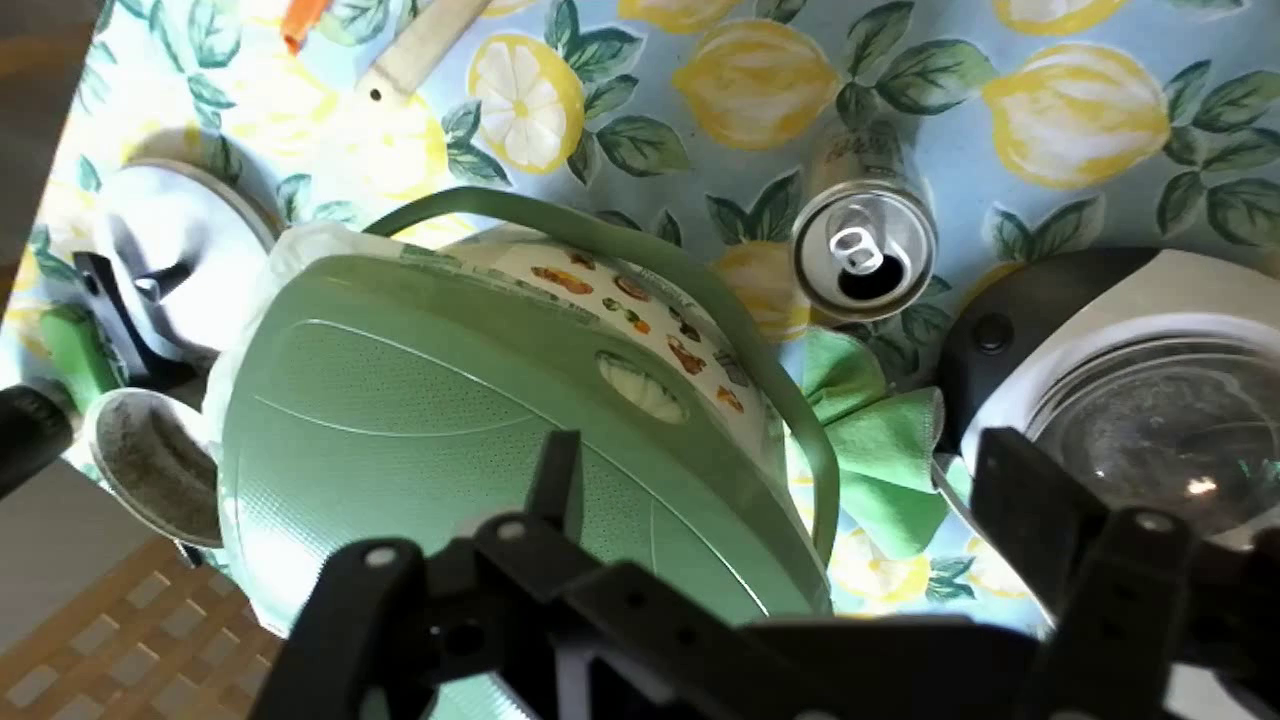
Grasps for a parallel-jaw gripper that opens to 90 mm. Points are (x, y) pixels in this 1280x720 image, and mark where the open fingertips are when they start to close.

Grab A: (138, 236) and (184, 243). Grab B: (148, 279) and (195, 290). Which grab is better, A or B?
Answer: B

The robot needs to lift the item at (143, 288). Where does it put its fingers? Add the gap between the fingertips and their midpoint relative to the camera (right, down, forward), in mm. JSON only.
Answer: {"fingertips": [[164, 254], [179, 312]], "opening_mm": 46, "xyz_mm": [-351, -61, 547]}

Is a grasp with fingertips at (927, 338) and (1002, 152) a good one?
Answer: No

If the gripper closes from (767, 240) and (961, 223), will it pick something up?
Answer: Yes

